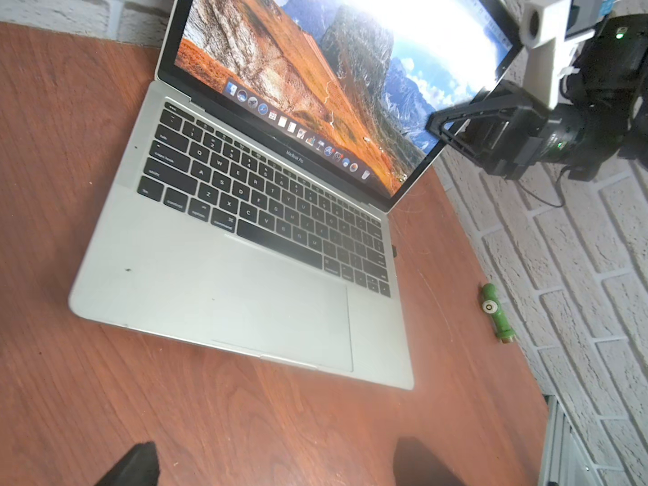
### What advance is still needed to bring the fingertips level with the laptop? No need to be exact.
0.18 meters

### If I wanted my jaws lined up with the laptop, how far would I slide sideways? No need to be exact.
0.03 meters to the left

